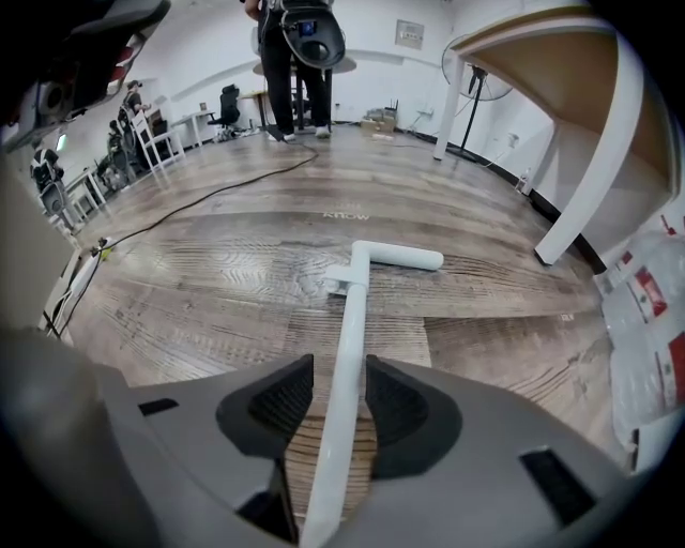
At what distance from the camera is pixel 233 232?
0.799ft

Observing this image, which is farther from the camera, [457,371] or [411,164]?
[411,164]

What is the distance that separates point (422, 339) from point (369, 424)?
0.092 meters

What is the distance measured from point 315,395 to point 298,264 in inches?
5.83

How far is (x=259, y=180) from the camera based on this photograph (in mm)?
394

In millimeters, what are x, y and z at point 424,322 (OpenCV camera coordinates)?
(86, 48, 159)

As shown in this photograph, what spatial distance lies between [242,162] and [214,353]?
798mm

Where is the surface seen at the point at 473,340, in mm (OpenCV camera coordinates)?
(145, 70, 145)

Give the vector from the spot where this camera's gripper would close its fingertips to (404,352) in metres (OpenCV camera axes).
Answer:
(0.064, 0.017, 0.034)

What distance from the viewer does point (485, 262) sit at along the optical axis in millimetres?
225

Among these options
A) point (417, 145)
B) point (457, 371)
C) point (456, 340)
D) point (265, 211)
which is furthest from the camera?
point (417, 145)

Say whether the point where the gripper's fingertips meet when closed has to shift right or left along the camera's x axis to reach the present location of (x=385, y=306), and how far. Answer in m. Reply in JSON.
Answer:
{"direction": "right", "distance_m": 0.052}

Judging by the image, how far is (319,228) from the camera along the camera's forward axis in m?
0.252

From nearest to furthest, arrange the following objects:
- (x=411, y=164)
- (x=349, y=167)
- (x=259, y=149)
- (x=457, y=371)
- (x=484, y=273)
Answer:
(x=457, y=371), (x=484, y=273), (x=349, y=167), (x=411, y=164), (x=259, y=149)

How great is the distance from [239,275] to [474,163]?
2063mm

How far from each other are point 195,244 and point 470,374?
0.434 meters

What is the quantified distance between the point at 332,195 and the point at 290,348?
313mm

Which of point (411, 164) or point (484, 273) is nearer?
point (484, 273)

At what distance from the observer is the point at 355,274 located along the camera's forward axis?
159 mm

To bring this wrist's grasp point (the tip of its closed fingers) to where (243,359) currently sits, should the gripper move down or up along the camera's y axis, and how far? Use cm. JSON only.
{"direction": "down", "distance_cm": 2.4}

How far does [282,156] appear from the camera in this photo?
22.45 inches

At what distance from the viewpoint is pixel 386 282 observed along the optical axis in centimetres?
19.1

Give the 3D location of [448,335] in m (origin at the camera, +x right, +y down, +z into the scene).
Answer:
(0.113, 0.061, 0.150)

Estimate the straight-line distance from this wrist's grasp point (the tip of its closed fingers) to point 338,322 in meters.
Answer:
0.053

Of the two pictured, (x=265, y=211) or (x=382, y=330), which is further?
(x=265, y=211)

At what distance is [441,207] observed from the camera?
336 millimetres

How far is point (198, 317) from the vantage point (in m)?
0.149
